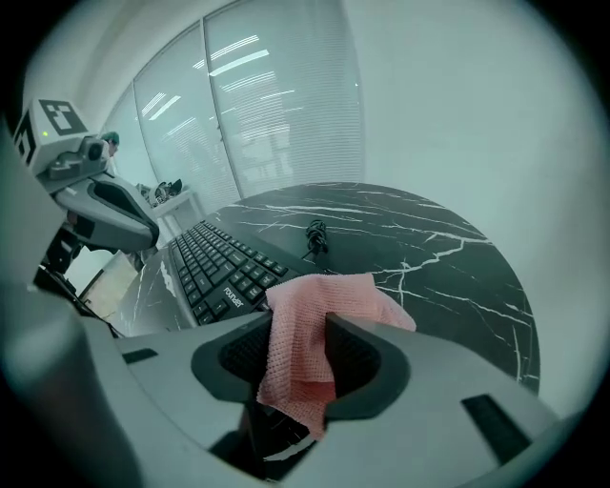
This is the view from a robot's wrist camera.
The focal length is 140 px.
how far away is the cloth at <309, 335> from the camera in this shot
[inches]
4.0 in
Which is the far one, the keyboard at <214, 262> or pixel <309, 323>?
the keyboard at <214, 262>
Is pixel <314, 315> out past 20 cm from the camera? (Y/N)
N
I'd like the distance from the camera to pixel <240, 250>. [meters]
0.208 m
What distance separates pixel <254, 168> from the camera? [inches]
42.6 in
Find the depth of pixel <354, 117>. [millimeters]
794 mm
